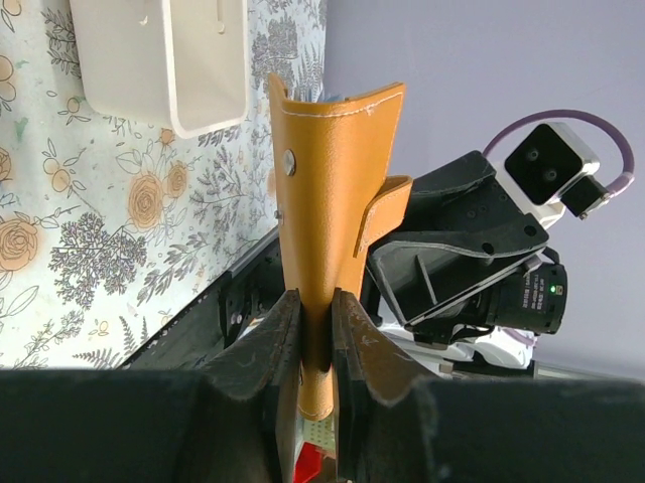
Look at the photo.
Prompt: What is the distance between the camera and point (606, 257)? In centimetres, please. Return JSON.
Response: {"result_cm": 73.1}

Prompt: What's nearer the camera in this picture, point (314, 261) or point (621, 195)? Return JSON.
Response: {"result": "point (314, 261)"}

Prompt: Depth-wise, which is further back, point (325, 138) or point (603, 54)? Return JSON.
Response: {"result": "point (603, 54)"}

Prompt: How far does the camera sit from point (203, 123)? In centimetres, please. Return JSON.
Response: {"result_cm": 25.8}

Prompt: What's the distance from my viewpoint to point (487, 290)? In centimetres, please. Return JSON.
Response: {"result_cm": 33.1}

